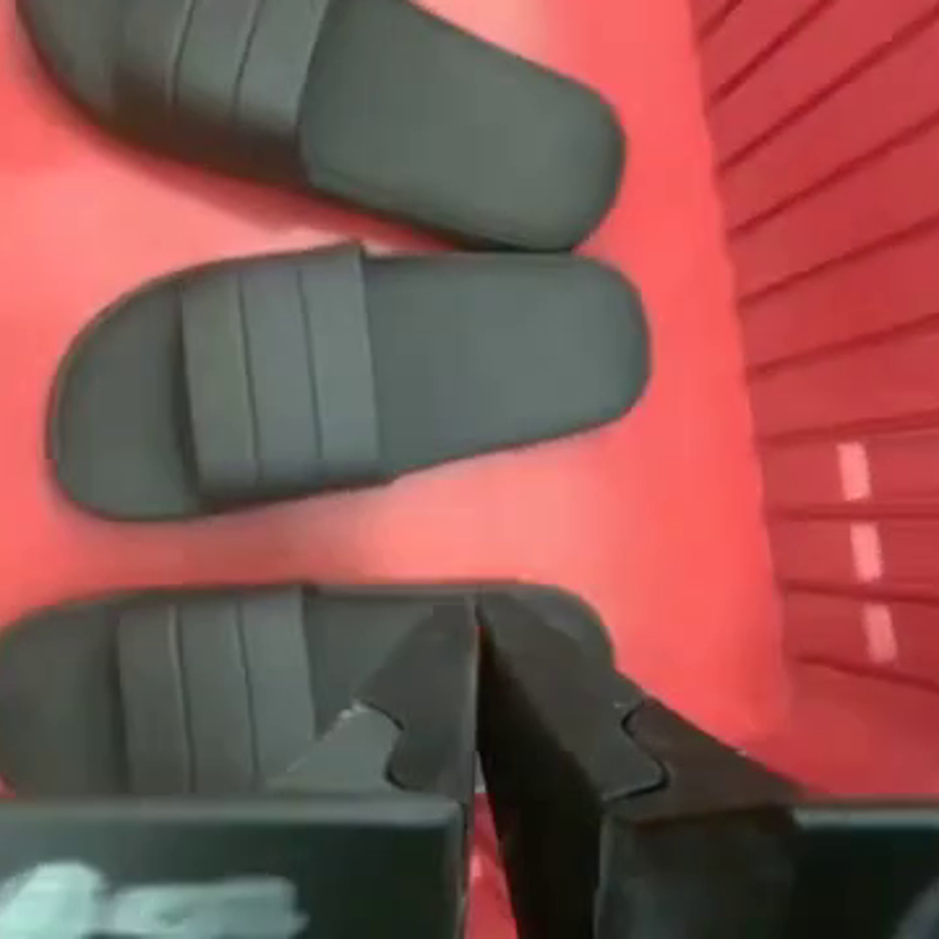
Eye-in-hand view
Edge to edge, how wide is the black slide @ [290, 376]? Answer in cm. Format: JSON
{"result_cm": 8.5}
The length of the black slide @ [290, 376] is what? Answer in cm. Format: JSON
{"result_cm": 23.7}
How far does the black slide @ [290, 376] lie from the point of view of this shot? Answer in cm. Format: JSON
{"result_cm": 29.3}
